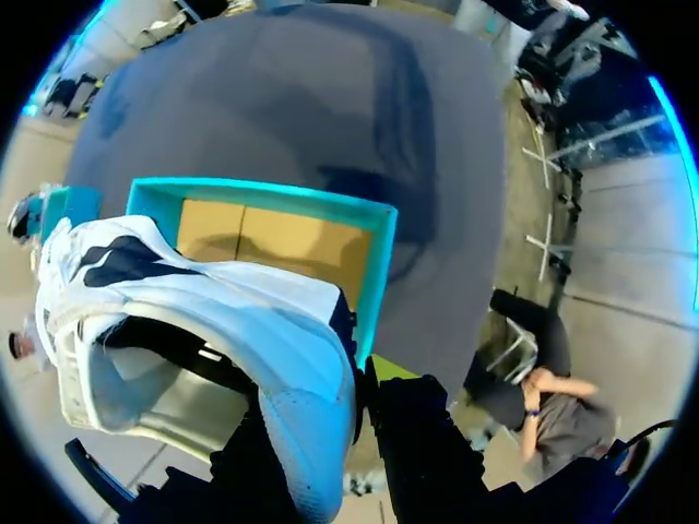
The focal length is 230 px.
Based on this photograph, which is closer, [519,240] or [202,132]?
[202,132]

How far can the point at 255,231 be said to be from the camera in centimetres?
35.0

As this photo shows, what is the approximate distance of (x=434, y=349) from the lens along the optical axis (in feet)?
1.214

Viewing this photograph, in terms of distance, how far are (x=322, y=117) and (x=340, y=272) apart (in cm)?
27.3

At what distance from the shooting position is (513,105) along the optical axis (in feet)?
3.405

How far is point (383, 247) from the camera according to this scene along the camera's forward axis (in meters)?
0.222

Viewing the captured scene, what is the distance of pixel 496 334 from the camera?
1.180 m

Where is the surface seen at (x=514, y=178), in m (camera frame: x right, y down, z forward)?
(1.032, -0.549, 1.075)

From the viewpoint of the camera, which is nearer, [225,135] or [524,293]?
[225,135]

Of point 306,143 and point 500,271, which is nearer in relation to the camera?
point 306,143

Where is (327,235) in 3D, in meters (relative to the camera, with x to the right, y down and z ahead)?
(-0.032, -0.049, 0.351)

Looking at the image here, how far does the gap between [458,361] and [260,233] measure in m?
0.419

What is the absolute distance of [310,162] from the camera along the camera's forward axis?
348 millimetres

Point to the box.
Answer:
(371,257)

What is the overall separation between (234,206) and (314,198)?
0.673 feet

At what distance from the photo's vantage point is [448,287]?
0.363 m

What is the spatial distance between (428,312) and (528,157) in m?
1.521

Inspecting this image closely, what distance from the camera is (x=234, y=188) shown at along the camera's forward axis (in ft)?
0.738
